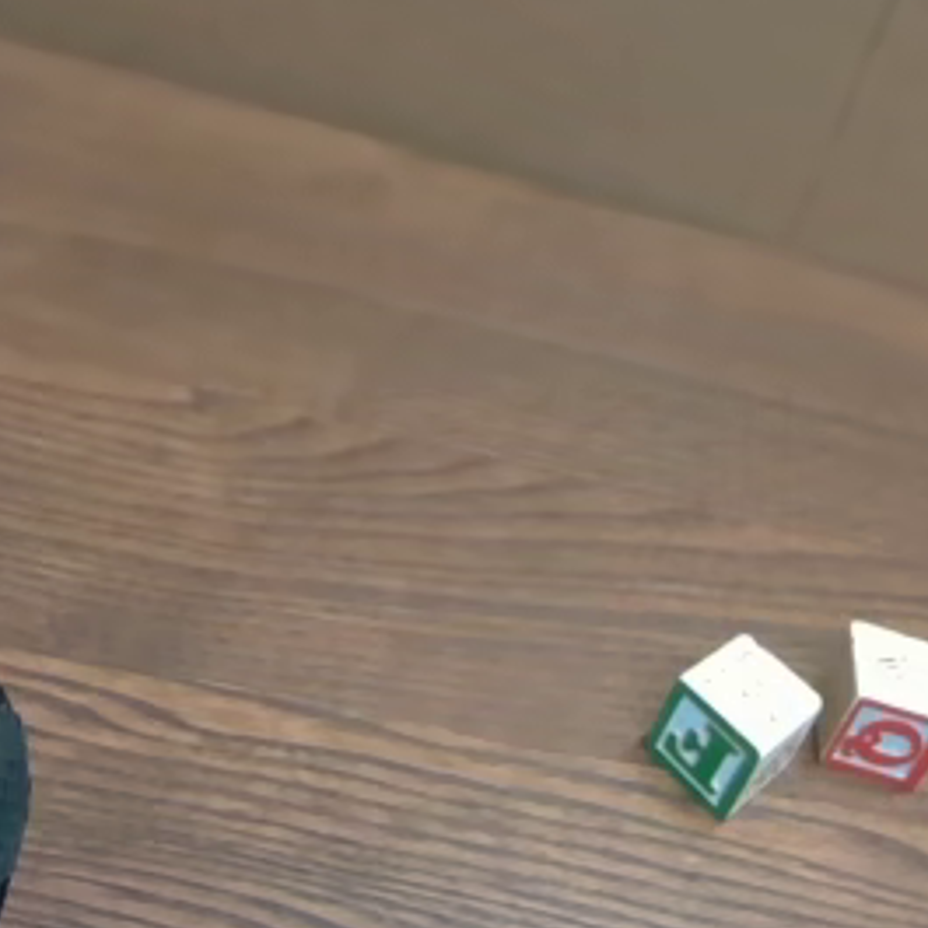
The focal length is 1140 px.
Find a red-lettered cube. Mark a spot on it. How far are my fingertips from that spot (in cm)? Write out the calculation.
Where the fingertips would meet: at (594, 748), depth ≈ 9.5 cm
Red-lettered cube: at (887, 740), depth ≈ 31.7 cm
Ahead = object depth - fingertip depth = 31.7 - 9.5 = 22.2 cm
Right of the fingertips ≈ 8.0 cm
Down from the fingertips ≈ 7.7 cm
Straight-line distance = √(ahead² + right² + down²) = √(22.2² + 8.0² + 7.7²) = 24.8 cm
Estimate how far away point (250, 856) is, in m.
0.253
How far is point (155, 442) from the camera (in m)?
0.357
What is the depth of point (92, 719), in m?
0.270
